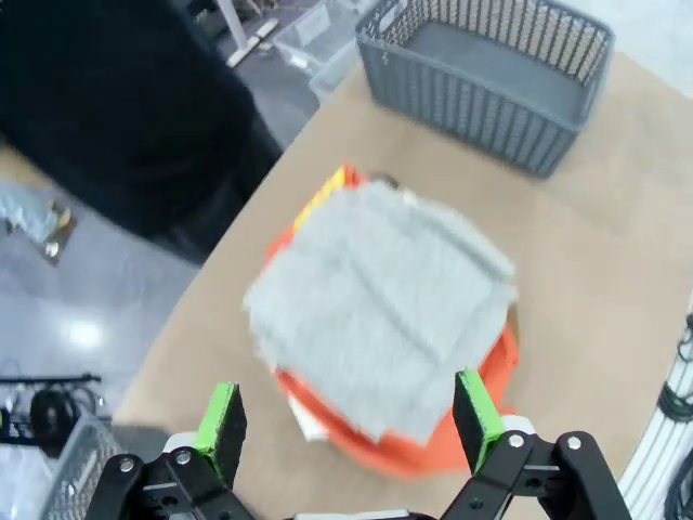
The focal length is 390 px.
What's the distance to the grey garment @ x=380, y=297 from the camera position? Approximately 278 millimeters.
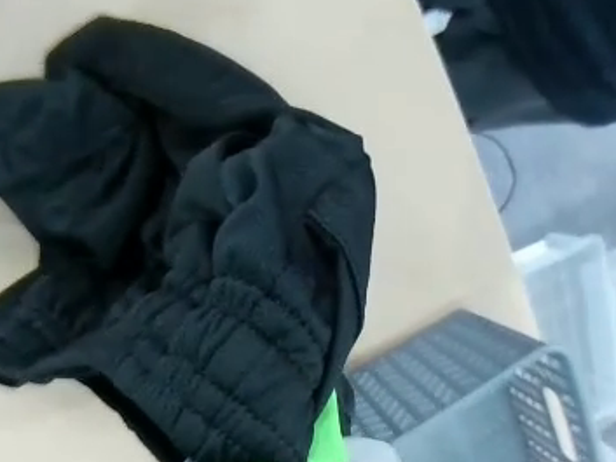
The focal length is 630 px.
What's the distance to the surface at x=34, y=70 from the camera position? Approximately 407 millimeters.
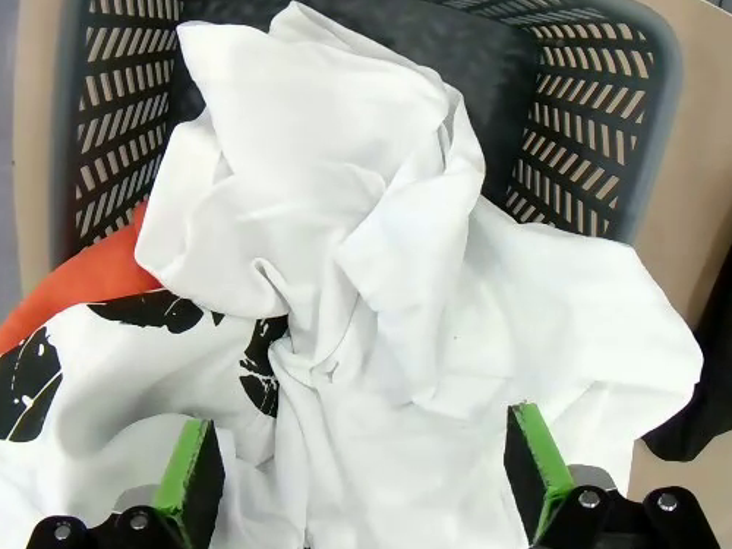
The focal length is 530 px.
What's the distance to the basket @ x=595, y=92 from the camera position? Approximately 216 millimeters.
